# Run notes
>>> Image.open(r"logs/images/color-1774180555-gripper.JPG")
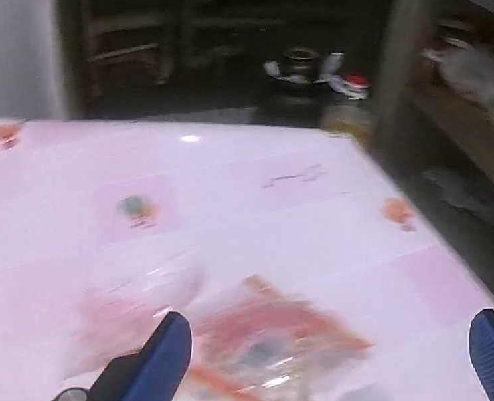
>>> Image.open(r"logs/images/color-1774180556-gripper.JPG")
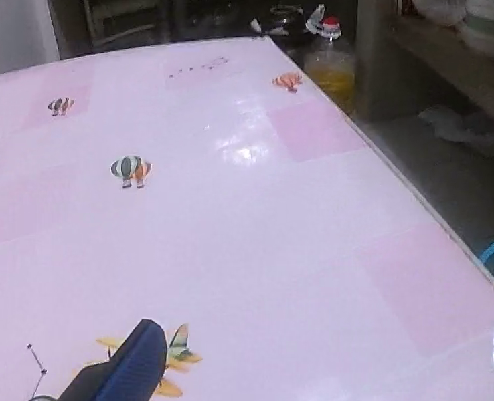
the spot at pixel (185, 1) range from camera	143.4 centimetres
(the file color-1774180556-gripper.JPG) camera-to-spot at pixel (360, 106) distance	125.2 centimetres
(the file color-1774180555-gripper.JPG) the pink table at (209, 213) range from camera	45.5 centimetres
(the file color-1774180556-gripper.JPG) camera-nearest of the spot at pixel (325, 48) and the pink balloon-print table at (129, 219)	the pink balloon-print table at (129, 219)
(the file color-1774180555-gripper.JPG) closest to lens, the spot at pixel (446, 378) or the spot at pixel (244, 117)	the spot at pixel (446, 378)
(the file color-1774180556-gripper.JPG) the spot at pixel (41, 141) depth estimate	44.1 centimetres
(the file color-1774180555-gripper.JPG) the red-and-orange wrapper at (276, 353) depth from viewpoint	27.9 centimetres
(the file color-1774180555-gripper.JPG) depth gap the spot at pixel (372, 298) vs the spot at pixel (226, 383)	10.7 centimetres
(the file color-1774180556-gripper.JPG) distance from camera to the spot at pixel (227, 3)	146.8 centimetres
